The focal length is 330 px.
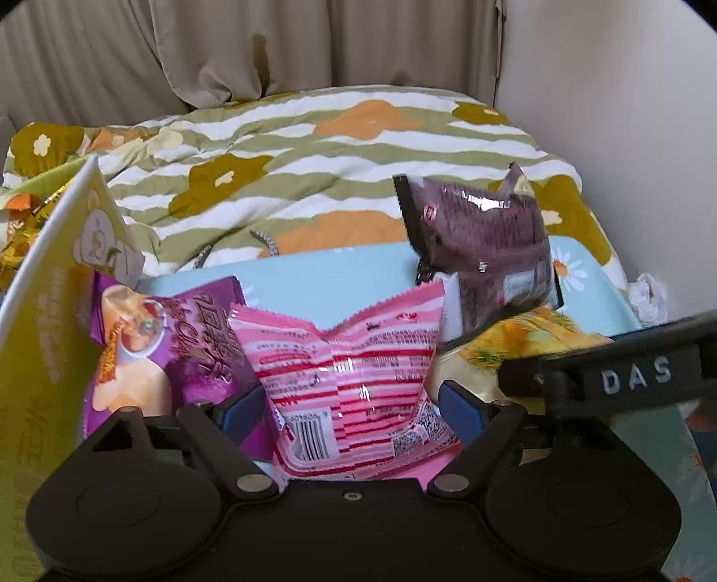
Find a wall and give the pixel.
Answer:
(628, 134)

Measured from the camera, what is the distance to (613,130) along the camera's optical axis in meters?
0.553

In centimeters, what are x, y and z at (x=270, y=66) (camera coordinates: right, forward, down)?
(-28.3, 89.8, -84.3)

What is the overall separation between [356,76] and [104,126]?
3.452ft

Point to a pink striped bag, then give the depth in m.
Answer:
(350, 375), 0.135 m

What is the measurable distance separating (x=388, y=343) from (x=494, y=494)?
9.3 centimetres

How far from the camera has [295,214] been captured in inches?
22.35

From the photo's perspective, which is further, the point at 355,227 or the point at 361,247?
the point at 355,227

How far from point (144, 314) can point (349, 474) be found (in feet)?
0.408

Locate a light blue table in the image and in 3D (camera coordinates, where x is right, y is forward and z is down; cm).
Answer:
[322, 277], at (-2.3, 25.1, -2.6)

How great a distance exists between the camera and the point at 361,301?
23.5cm

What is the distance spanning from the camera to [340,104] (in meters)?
0.811

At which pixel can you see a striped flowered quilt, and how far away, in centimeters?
(313, 152), 66.2 centimeters

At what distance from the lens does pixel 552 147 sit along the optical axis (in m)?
0.830

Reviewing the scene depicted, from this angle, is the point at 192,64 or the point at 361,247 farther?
the point at 192,64

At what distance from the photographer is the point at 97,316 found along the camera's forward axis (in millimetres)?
155

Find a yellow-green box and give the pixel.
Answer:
(49, 323)

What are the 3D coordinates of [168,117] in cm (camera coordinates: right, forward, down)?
(-68.6, 95.1, -72.0)

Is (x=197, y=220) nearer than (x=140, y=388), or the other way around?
(x=140, y=388)

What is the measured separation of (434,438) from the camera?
0.139 metres

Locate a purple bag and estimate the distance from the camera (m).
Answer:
[166, 349], 0.139 m

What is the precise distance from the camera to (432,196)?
0.609 feet

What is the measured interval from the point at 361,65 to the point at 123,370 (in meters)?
1.299
